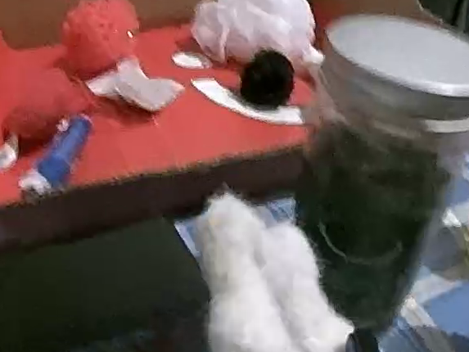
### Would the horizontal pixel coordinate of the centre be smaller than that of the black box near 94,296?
No

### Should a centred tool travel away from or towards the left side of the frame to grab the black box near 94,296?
Towards

